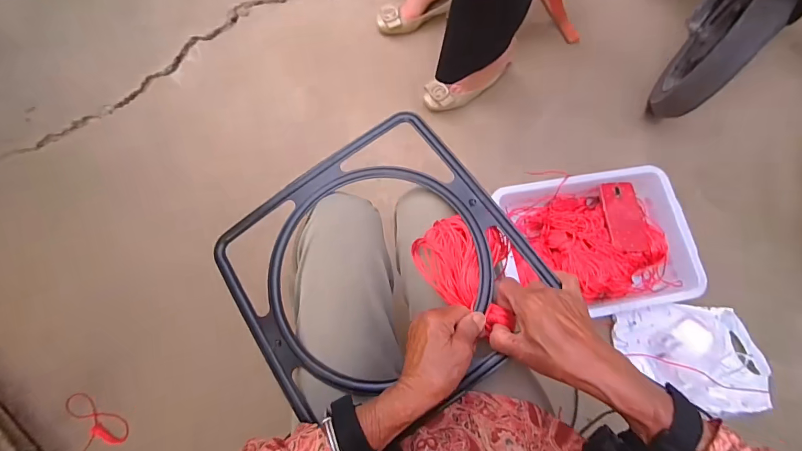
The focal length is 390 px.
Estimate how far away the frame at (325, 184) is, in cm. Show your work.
Edges: (268, 367), (497, 203)
Physical size across the line of sight ≈ 34.2 cm
Size in pixels = sqrt((497 - 268)^2 + (367 - 203)^2) = 282 px
Distance = focal length * physical size / size in pixels = 390 * 34.2 / 282 = 47.3 cm
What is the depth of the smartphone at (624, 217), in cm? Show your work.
Edges: (617, 182), (633, 252)
Physical size across the line of sight ≈ 16.3 cm
Size in pixels = sqrt((633 - 617)^2 + (252 - 182)^2) = 72 px
Distance = focal length * physical size / size in pixels = 390 * 16.3 / 72 = 88.3 cm
